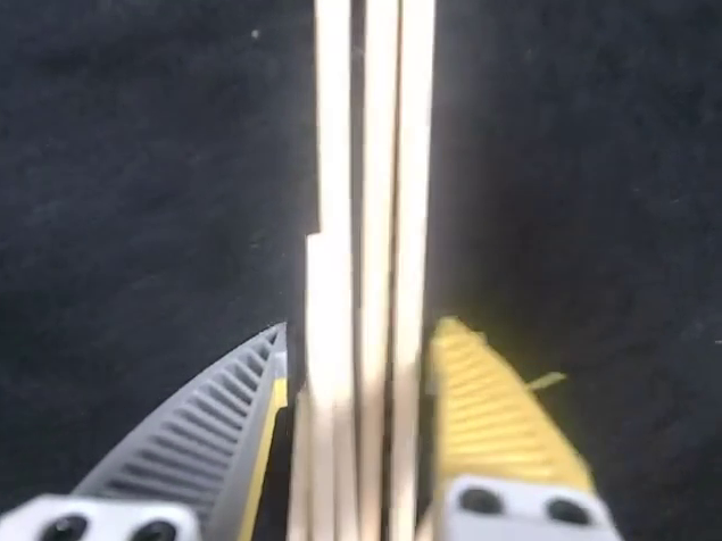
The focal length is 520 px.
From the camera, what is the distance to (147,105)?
0.314ft

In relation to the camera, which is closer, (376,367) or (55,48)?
(55,48)

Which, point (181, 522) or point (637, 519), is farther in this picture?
point (637, 519)

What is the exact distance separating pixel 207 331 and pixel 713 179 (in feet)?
0.387

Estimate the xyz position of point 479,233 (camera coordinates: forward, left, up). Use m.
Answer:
(0.114, -0.026, 0.008)

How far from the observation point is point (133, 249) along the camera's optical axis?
0.104 meters

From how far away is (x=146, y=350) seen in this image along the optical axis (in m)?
0.112

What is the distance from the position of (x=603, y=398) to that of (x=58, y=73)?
142 millimetres

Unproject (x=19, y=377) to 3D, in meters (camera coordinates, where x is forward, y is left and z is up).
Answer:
(0.110, 0.073, -0.023)

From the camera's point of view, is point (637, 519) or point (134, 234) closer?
point (134, 234)

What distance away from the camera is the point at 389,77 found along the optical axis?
95mm

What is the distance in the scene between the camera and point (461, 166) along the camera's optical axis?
0.355ft

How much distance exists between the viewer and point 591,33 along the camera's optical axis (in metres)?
0.103

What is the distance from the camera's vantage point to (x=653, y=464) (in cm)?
14.6

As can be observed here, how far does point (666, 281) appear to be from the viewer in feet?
0.412

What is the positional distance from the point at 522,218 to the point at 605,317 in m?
0.035

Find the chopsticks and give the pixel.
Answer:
(372, 171)
